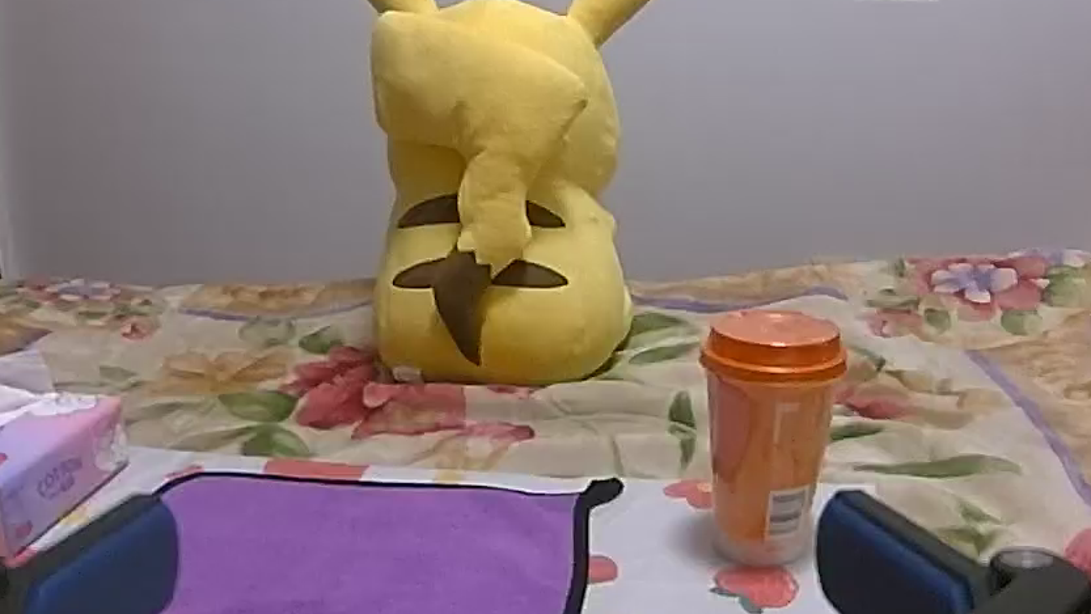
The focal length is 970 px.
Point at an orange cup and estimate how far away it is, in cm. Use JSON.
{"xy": [777, 368], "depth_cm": 49.4}
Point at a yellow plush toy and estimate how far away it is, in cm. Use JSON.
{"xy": [494, 97], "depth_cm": 81.6}
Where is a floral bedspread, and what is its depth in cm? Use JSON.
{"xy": [989, 416], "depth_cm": 73.8}
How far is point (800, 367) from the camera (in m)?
0.494
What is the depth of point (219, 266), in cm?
201.7
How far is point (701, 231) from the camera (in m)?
1.871
